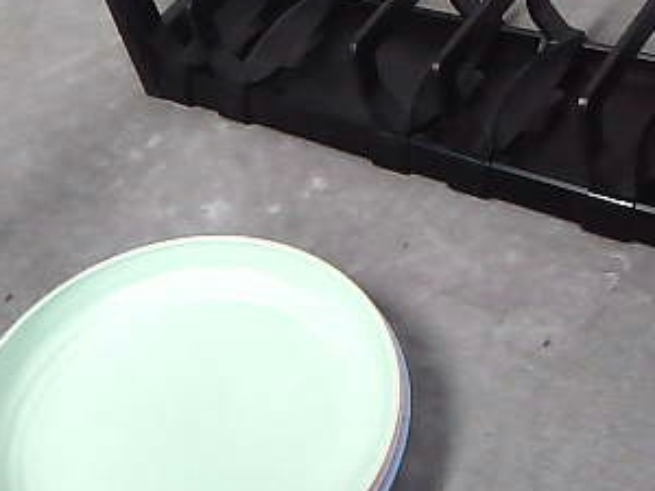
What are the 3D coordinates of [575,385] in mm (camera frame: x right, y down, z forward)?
(110, 62, 440)

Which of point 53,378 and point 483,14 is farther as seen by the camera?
point 483,14

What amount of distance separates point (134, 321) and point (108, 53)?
27.2 cm

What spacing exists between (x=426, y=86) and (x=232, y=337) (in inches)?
6.68

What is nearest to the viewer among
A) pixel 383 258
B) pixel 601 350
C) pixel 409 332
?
pixel 601 350

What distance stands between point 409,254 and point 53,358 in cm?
18.8

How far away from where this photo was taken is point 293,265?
0.480 m

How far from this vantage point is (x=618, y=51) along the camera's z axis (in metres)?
0.467

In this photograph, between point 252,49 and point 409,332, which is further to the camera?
point 252,49

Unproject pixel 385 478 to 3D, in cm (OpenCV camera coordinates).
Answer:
(2.4, 9.6, 39.8)

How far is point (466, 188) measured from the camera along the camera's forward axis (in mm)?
531

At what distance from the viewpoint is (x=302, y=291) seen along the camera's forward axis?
0.479 metres

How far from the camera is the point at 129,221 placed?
57.6cm

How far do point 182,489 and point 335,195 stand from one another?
196 millimetres

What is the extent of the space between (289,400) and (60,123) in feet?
0.985

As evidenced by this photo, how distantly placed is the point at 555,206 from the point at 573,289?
4.9cm

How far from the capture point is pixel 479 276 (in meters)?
0.493

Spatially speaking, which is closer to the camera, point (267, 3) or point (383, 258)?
point (383, 258)

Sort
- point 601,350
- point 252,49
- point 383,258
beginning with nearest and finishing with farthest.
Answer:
point 601,350
point 383,258
point 252,49

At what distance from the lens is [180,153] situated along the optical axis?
60.8 centimetres

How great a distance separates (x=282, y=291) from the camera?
48.6 centimetres

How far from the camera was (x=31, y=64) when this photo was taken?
0.712 metres

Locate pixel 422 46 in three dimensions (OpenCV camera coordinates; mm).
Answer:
(55, -114, 582)
